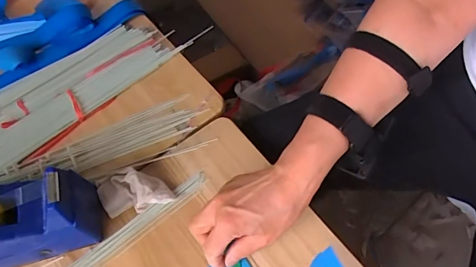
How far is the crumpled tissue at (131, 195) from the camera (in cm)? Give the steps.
Endpoints: (103, 207), (166, 184)
Physical span ≈ 7.8 cm
Span in pixels = √((166 − 103)² + (207 − 184)²) = 67 px
Focal length ≈ 400 px
Depth = focal length × physical span ÷ span in pixels = 400 × 7.8 ÷ 67 = 46.6 cm
